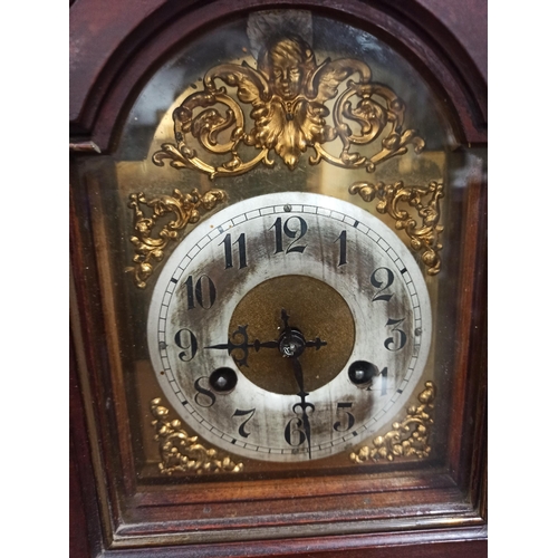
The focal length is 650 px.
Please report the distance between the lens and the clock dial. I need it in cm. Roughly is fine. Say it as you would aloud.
Thirty-three centimetres.
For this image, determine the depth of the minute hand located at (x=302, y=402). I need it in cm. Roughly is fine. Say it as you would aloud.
Thirty-four centimetres.
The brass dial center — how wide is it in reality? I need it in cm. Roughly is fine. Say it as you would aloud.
Six centimetres.
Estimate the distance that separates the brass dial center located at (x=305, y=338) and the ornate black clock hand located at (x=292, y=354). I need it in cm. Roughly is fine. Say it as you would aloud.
One centimetre.
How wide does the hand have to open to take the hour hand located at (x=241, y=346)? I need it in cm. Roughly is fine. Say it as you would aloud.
Two centimetres.
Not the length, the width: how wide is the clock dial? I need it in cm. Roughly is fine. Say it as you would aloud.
Fifteen centimetres.
